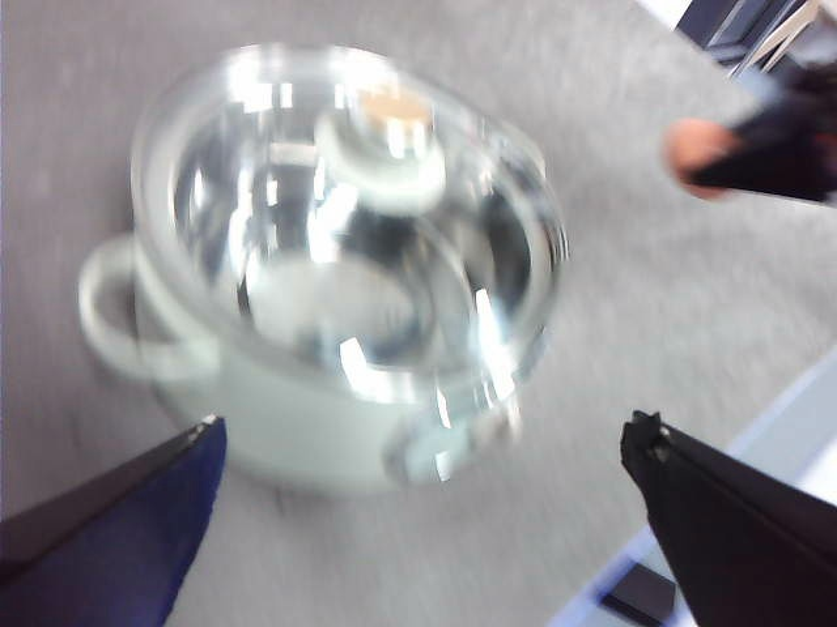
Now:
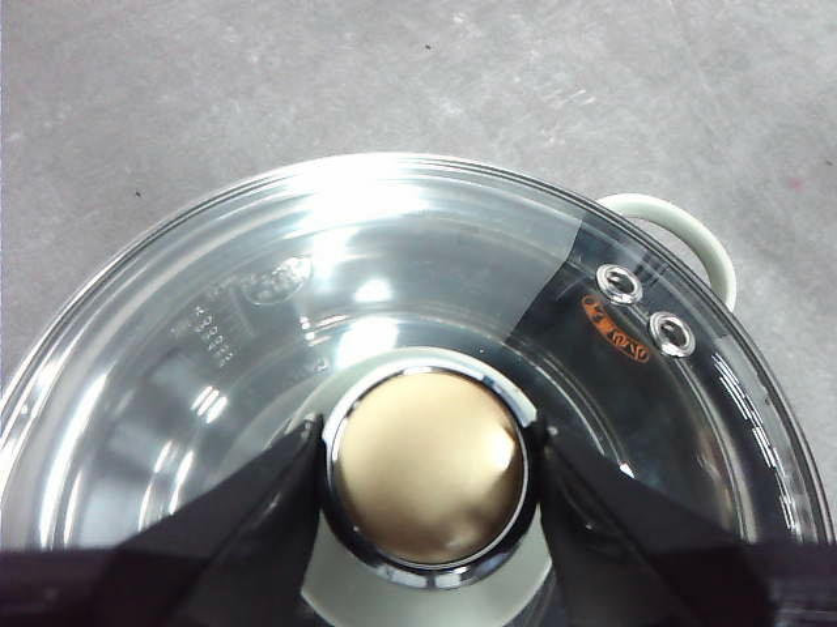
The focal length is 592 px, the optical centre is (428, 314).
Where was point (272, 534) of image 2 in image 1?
on the gripper
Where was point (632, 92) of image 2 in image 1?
[513, 136]
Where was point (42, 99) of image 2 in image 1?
[101, 50]
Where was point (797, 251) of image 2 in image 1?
[607, 242]
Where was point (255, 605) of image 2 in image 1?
on the gripper
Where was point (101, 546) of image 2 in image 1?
on the gripper
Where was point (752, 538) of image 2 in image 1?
on the gripper
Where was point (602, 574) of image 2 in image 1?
on the gripper
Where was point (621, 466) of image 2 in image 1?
on the gripper
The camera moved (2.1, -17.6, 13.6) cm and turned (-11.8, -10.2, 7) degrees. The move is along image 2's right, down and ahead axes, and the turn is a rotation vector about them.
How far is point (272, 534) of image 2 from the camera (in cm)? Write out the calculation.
Same point in image 1: it moves with the camera, so can't triangulate
Depth by eye ≈ 10.4 cm
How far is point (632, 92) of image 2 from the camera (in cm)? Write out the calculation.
Same point in image 1: (513, 136)
Lens distortion: small
Without the rotation = (513, 136) rotated by (11.8, 10.2, -7) degrees = (604, -37)
Disparity in y = -37 - 92 = -129 px
Pixels from centre = -37 - 314 = -351 px
Depth = (focal length * move down - pixels from centre * move ahead) / disparity = (592 * (-17.6) - (-351) * 13.6) / (-129) = (-10419.2 - (-4773.6)) / (-129) = -5645.6 / (-129) = 43.8 cm
